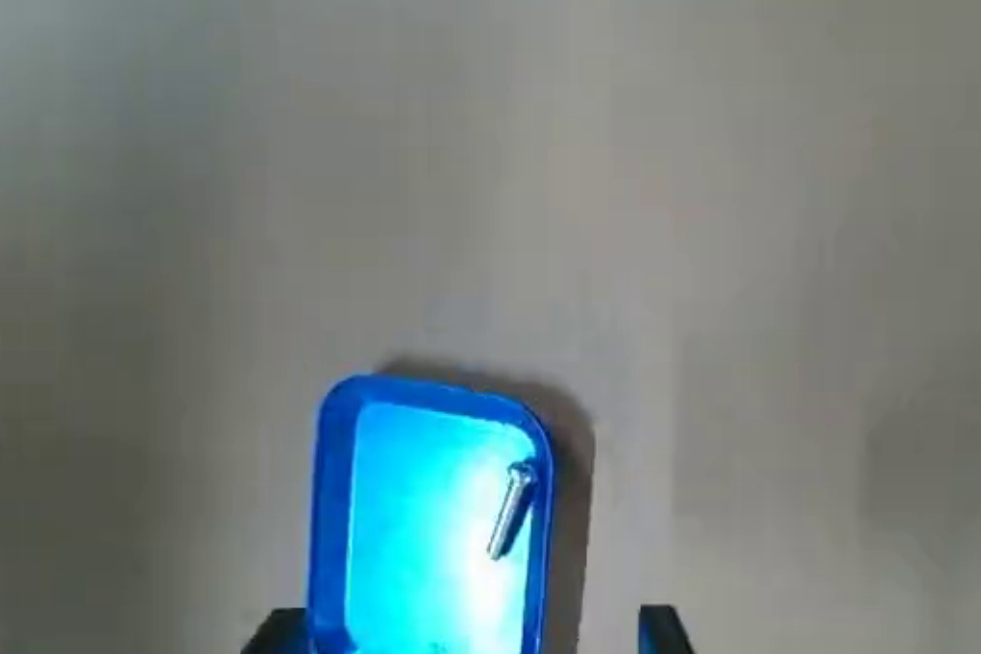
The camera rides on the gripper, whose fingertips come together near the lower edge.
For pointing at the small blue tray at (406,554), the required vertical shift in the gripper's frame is down.
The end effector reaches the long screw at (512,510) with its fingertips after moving 6mm right, 2mm up and 72mm forward.
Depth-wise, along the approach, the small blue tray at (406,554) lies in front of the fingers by 93mm.
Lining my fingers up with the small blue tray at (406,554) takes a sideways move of 30mm left.
